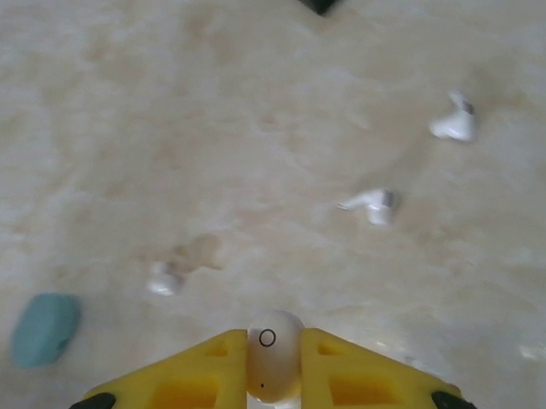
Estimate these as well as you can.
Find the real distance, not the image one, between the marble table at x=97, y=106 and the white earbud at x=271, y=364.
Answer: 0.37 meters
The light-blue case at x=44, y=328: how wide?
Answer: 0.04 meters
